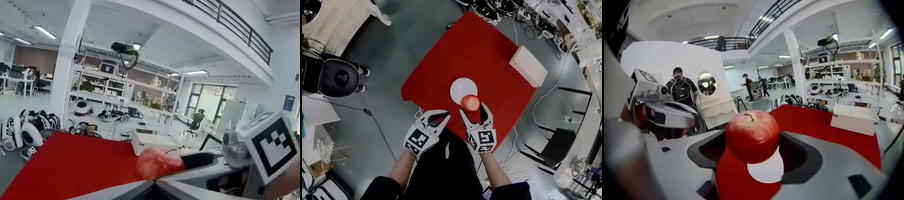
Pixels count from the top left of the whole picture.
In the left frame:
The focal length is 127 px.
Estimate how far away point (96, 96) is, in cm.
209.2
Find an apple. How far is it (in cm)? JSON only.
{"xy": [155, 163], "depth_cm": 17.8}
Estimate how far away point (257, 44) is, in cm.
295.7
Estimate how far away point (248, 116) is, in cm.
356.6
